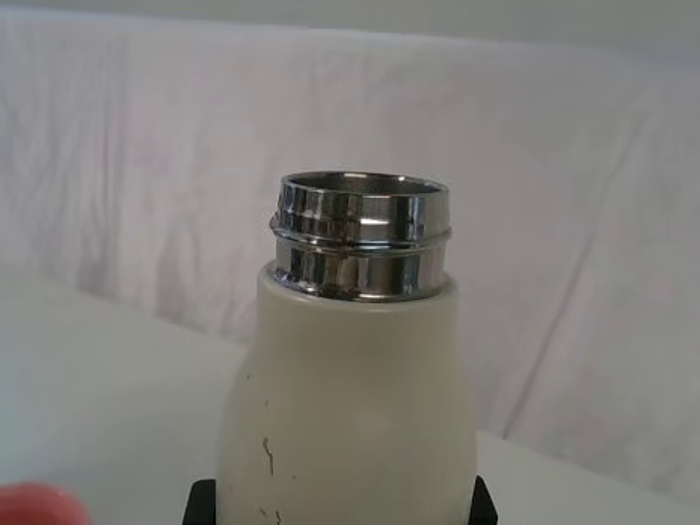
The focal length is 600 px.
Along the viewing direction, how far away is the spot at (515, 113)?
49.2 cm.
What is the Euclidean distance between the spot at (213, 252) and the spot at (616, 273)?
40.5 cm.
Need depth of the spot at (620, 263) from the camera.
47.5 cm.
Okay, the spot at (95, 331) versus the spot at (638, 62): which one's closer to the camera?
The spot at (638, 62).
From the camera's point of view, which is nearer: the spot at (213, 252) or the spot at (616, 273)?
The spot at (616, 273).
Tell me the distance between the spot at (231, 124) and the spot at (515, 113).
28.4 cm.
